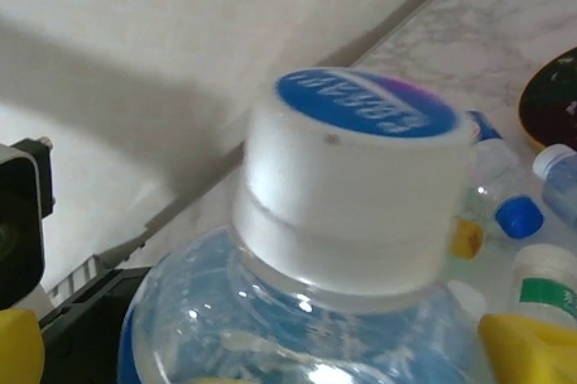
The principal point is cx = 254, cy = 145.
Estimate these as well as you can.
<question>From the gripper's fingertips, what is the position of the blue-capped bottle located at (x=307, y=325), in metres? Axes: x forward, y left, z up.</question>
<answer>(-0.015, -0.008, 0.008)</answer>
